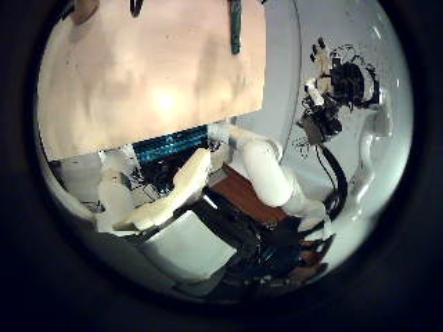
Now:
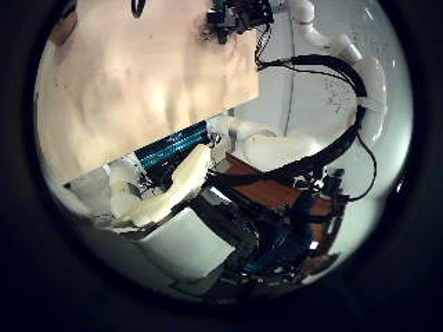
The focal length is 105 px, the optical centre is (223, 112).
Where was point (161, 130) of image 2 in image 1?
[164, 128]
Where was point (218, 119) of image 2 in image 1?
[219, 126]
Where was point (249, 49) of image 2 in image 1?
[260, 63]
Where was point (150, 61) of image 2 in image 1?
[163, 60]
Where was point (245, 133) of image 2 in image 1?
[245, 144]
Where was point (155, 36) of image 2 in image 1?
[172, 37]
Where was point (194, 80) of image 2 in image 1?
[202, 85]
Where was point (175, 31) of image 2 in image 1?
[190, 35]
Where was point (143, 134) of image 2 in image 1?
[145, 128]
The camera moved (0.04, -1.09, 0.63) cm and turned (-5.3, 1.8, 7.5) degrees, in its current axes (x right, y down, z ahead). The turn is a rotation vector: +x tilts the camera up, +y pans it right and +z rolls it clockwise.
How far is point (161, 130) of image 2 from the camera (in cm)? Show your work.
Match in image 1: (164, 128)
Lens distortion: too large to triangulate
Depth ≈ 30.3 cm
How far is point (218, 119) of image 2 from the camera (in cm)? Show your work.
Match in image 1: (219, 126)
Lens distortion: small
Without the rotation = (219, 126) rotated by (5.3, -1.8, -7.5) degrees = (217, 117)
Parallax in y = 117 - 119 = -2 px, too small to triangulate
Depth ≈ 48.5 cm
